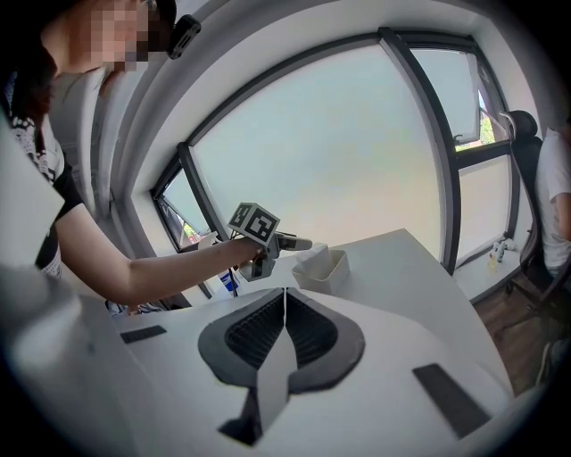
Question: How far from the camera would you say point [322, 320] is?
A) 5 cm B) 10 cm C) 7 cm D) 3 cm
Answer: C)

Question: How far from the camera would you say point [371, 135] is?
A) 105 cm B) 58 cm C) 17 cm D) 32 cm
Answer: B)

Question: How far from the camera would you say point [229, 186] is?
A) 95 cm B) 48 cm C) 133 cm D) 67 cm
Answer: A)

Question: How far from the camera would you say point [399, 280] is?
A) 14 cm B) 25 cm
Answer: B)

